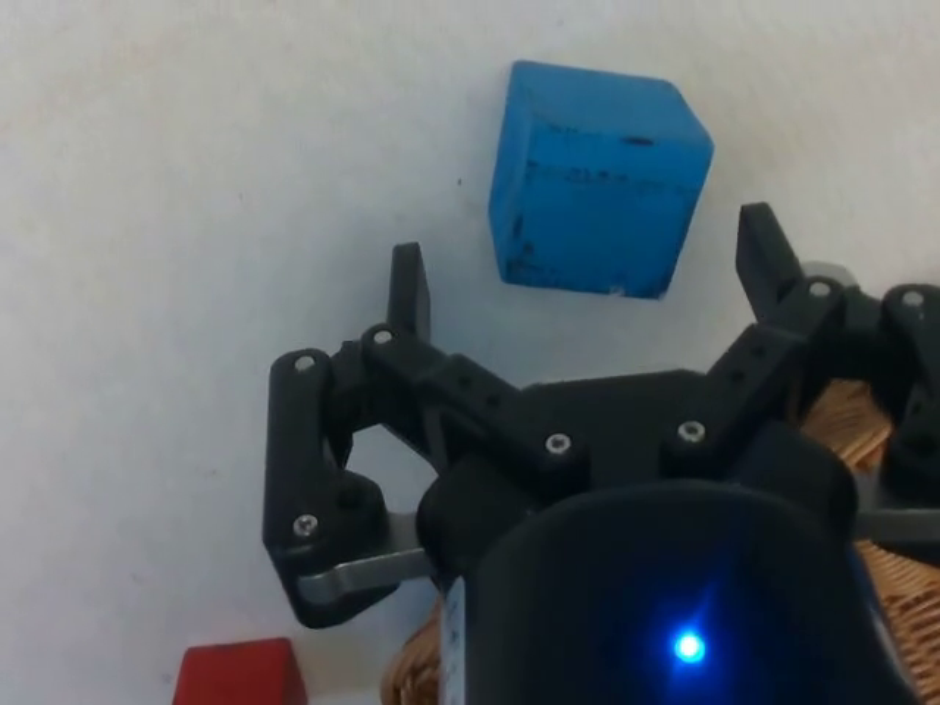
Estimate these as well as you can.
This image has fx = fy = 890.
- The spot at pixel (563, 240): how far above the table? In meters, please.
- It's 0.050 m up.
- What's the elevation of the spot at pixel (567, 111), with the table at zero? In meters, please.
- It's 0.040 m up.
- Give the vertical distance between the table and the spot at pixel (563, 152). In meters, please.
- It's 0.050 m up.
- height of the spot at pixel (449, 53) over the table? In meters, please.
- It's 0.000 m up.
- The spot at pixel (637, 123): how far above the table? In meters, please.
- Its height is 0.041 m.
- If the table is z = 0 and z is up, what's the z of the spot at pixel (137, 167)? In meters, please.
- Its height is 0.000 m.
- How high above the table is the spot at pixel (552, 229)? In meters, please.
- It's 0.050 m up.
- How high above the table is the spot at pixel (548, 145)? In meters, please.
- Its height is 0.050 m.
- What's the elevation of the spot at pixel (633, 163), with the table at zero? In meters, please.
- Its height is 0.051 m.
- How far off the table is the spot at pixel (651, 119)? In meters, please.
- Its height is 0.037 m.
